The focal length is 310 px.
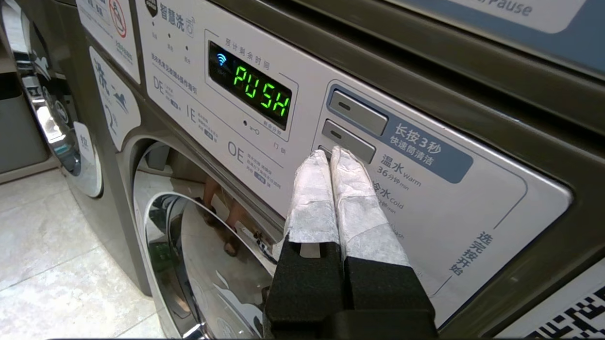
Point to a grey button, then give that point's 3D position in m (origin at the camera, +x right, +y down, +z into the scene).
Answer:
[347, 140], at (0.020, -0.013, 0.145)

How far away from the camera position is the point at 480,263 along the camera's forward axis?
13.7 cm

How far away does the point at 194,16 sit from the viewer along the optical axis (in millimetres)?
189

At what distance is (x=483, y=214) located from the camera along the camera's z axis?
12.7 cm

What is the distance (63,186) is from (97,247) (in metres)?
0.46

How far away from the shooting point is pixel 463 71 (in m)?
0.11

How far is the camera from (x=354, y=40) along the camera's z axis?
12.9cm

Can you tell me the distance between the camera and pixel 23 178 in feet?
5.03

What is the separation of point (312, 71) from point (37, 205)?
68.66 inches

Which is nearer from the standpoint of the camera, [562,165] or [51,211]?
[562,165]

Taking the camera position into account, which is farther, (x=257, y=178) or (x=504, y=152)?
(x=257, y=178)

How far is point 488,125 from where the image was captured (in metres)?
0.11

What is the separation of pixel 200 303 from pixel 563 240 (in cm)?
60.4

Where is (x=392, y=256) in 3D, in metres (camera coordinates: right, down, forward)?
(0.023, 0.023, 0.083)

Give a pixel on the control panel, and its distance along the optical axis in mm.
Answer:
(379,156), 143 mm

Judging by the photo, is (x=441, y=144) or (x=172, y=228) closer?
(x=441, y=144)

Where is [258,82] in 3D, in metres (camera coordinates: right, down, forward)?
(-0.025, -0.049, 0.177)

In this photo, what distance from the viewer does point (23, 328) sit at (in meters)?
1.00

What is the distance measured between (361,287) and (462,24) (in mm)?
91
